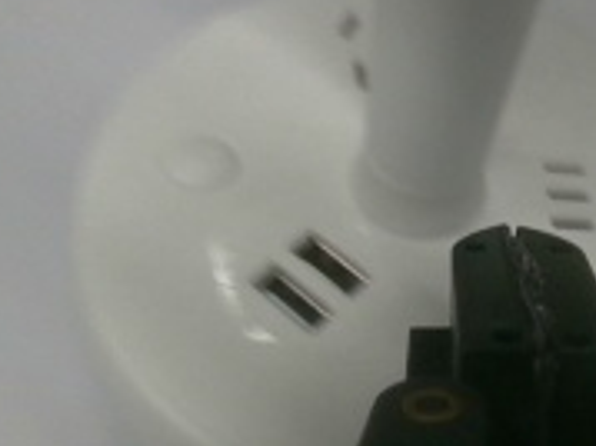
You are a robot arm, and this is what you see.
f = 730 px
How far apart, point to point, are the round button located at x=198, y=164 and pixel x=314, y=198? Report lengths in centimetres. Tell me briefly. Straight line: 2.1 centimetres.
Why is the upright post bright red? It isn't red; it's white.
Tell me the distance from the viewpoint to pixel x=314, y=198. Report lengths in centimetres. Tell me briefly. Roughly 12.7 centimetres from the viewpoint.
Which is the more distant of pixel x=531, y=414 and the round button located at x=198, y=164? Tell me briefly. The round button located at x=198, y=164, by depth.
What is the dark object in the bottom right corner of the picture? The robot's gripper
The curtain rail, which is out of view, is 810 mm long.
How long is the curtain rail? 810 mm
how about pixel x=181, y=204, is it farther than 19 centimetres from the camera
(Y/N) N.
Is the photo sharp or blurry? The photo is rather blurry and grainy.
